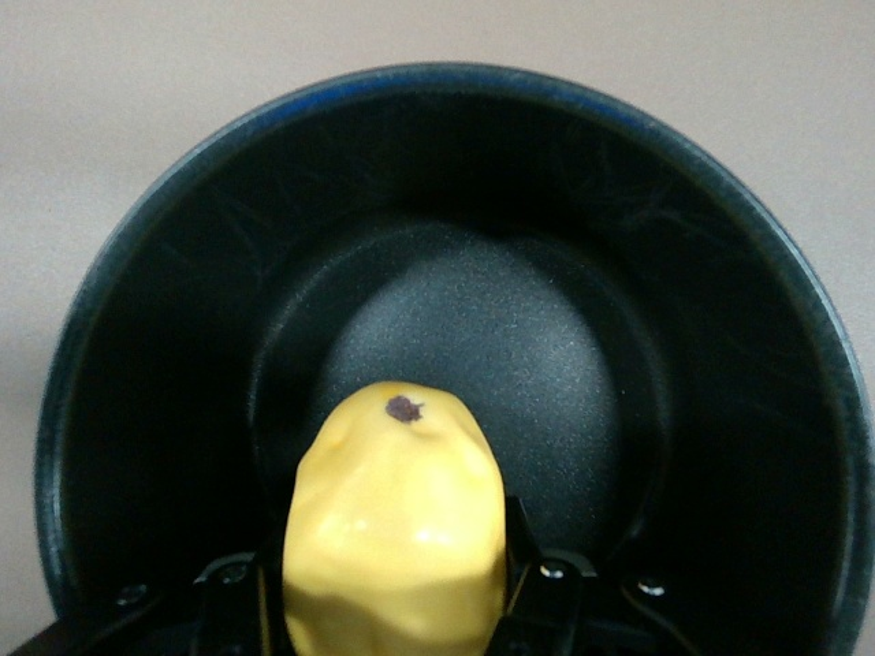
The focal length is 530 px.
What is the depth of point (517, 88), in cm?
10.6
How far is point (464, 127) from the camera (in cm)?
12.4
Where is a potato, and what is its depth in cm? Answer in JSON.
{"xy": [394, 518], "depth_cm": 10.5}
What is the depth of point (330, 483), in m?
0.112
